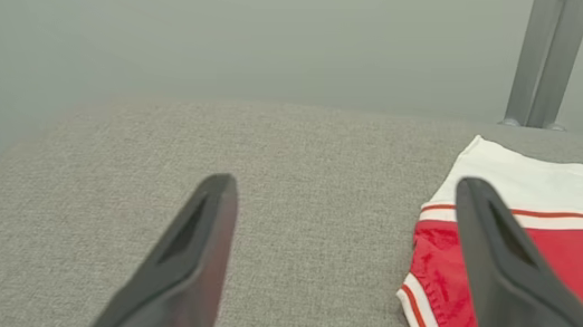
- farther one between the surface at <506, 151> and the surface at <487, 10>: the surface at <487, 10>
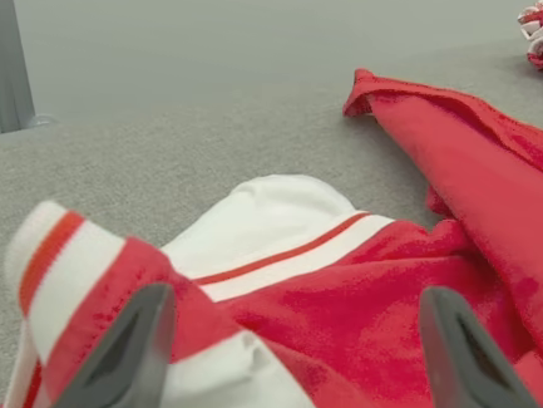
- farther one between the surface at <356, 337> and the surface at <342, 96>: the surface at <342, 96>
